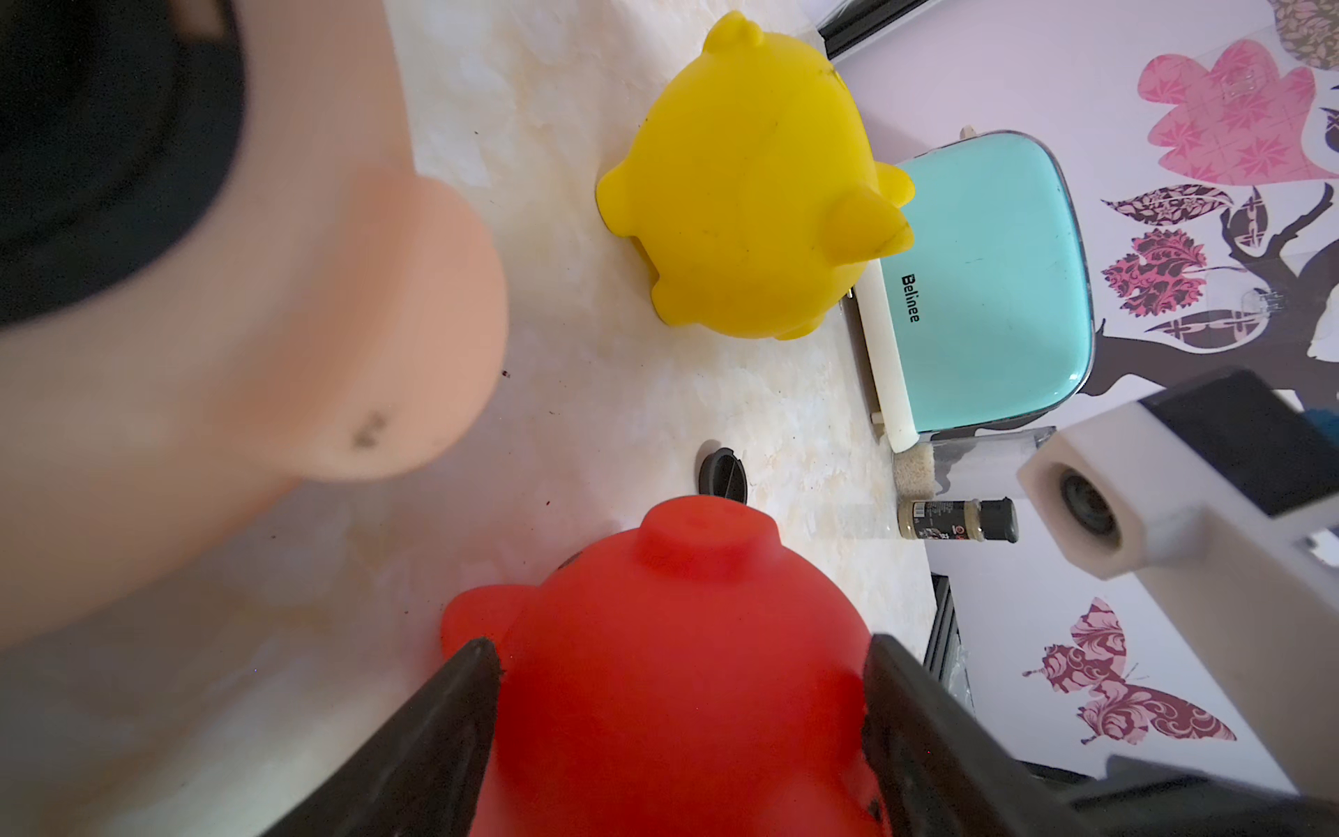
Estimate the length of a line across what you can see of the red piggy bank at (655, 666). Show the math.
Actual size ≈ 7.3 cm
Opposite edges: (503, 666), (861, 666)
Size in pixels = 861 - 503 = 358 px
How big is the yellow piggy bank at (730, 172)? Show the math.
Actual size ≈ 10.5 cm
Opposite edges: (662, 93), (839, 299)
Size in pixels = √((839 - 662)² + (299 - 93)²) = 272 px
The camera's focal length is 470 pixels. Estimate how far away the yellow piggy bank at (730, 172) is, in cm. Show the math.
Depth = focal length · actual size / size in pixels = 470 · 10.5 / 272 = 18.1 cm
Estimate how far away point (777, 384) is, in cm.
32.9
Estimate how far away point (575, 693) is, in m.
0.086
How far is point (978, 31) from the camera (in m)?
0.586
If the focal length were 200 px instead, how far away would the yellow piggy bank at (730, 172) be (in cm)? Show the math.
Depth = focal length · actual size / size in pixels = 200 · 10.5 / 272 = 7.7 cm
